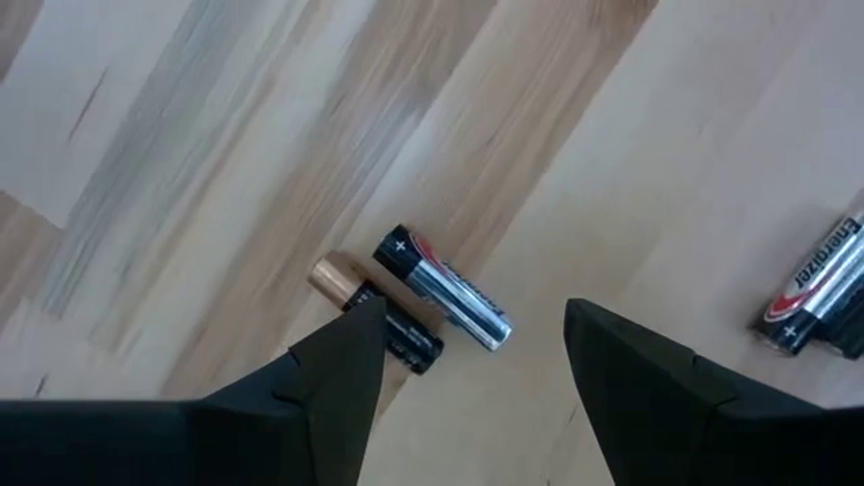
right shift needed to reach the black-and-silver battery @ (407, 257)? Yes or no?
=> no
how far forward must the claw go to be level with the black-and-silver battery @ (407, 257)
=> 3.1 cm
